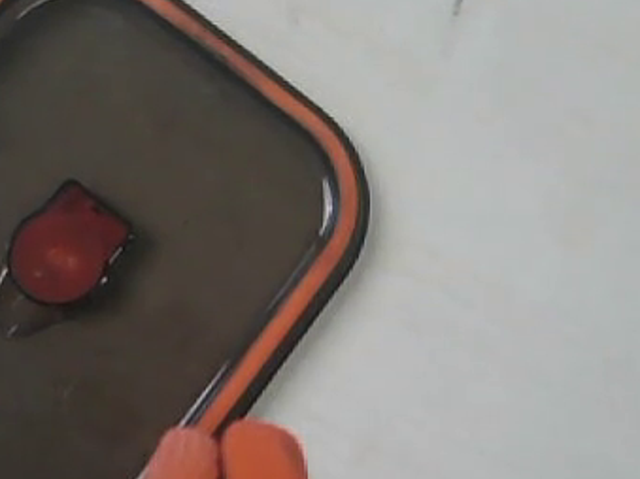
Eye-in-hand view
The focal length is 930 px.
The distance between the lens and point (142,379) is 29.7 centimeters.
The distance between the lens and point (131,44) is 31.6 centimeters.
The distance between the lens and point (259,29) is 32.8 centimeters.
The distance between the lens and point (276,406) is 30.6 centimeters.
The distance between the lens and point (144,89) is 31.5 centimeters.
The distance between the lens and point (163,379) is 29.8 centimeters.
